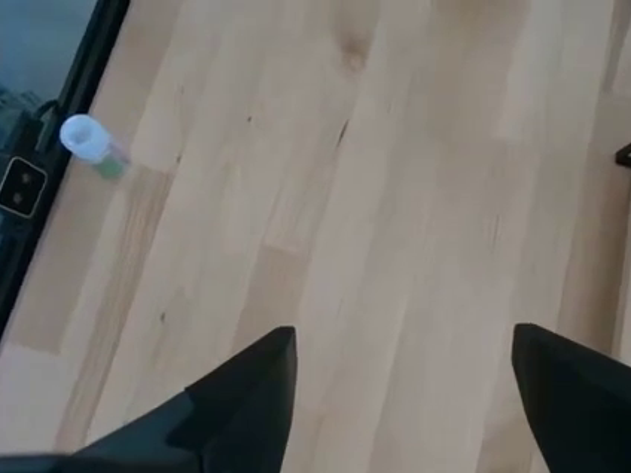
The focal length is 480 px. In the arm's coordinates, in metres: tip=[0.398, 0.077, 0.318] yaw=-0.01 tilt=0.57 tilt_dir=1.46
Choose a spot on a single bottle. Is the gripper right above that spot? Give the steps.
Single bottle: at (87, 140)
Going straight down, the gripper lands at: (349, 359)
Error right in the picture ≈ -0.217 m
Error up in the picture ≈ 0.172 m
Picture right, in the arm's axes = (cos(yaw), sin(yaw)) = (cos(-0.01), sin(-0.01)) = (1.000, -0.010)
Picture up, in the arm's axes = (-sin(yaw), cos(yaw)) = (0.010, 1.000)
Move = error right × picture right + error up × picture up = -0.217 × (1.000, -0.010) + 0.172 × (0.010, 1.000) = (-0.215, 0.174) m
New position = tip + move = (0.398, 0.077) + (-0.215, 0.174) = (0.183, 0.251) m
Length of the move = √((-0.215)² + 0.174²) = 0.277 m
Lined up (within 0.02 m)? 0.277 ≥ 0.02, so no
